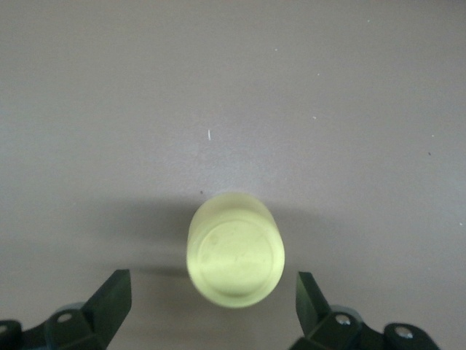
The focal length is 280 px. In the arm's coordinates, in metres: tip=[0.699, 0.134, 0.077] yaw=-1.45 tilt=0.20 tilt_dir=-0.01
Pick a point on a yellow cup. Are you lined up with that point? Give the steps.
Yellow cup: pixel (234, 250)
Spot straight below the gripper: (216, 278)
Offset right in the picture ≈ 0.011 m
Offset up in the picture ≈ 0.018 m
Picture right, in the arm's axes = (cos(yaw), sin(yaw)) = (cos(-1.45), sin(-1.45)) = (0.121, -0.993)
Picture up, in the arm's axes = (-sin(yaw), cos(yaw)) = (0.993, 0.121)
Move = offset right × picture right + offset up × picture up = 0.011 × (0.121, -0.993) + 0.018 × (0.993, 0.121) = (0.019, -0.009) m
Goal = tip + move = (0.699, 0.134) + (0.019, -0.009) = (0.718, 0.125) m
Length of the move = √(0.019² + (-0.009)²) = 0.021 m
Lined up (within 0.02 m)? 0.021 ≥ 0.02, so no
